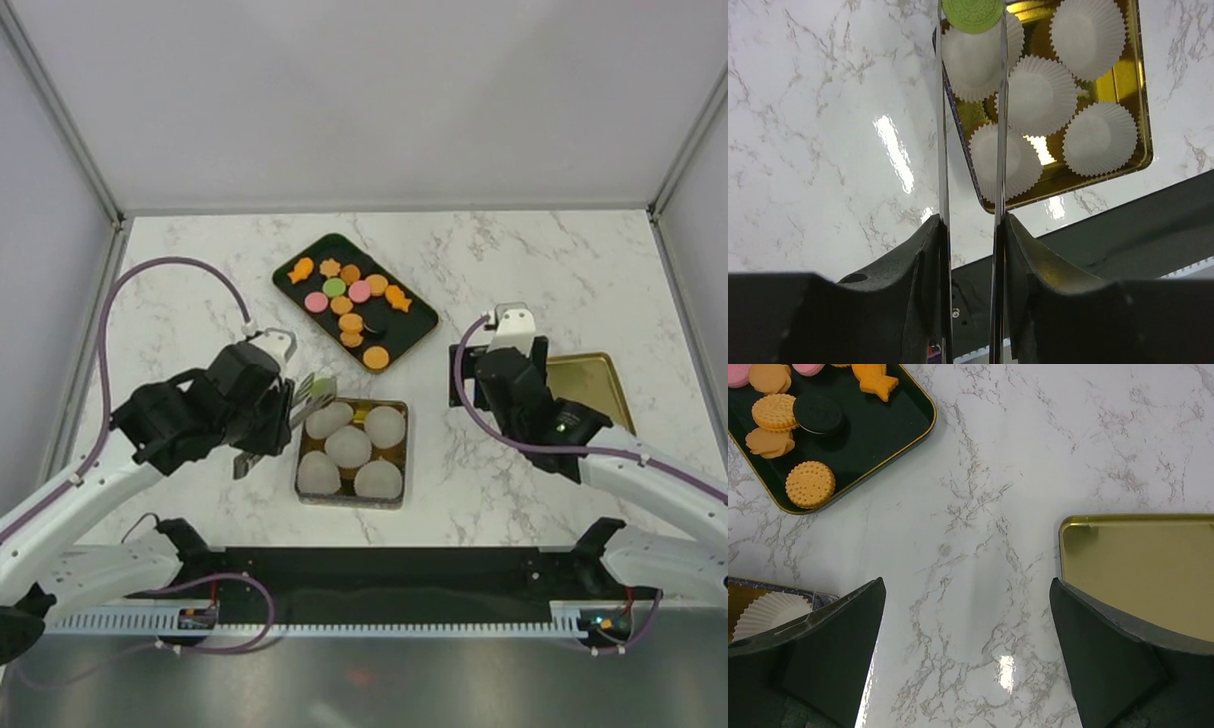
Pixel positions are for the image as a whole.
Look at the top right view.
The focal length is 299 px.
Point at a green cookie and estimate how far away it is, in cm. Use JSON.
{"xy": [972, 11], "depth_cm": 16.4}
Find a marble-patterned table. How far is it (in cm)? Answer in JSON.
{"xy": [819, 151], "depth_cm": 29.4}
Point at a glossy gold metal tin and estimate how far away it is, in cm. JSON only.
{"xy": [1125, 79], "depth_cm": 27.9}
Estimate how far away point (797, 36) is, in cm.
26.6
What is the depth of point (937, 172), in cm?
31.3
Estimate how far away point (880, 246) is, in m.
0.33
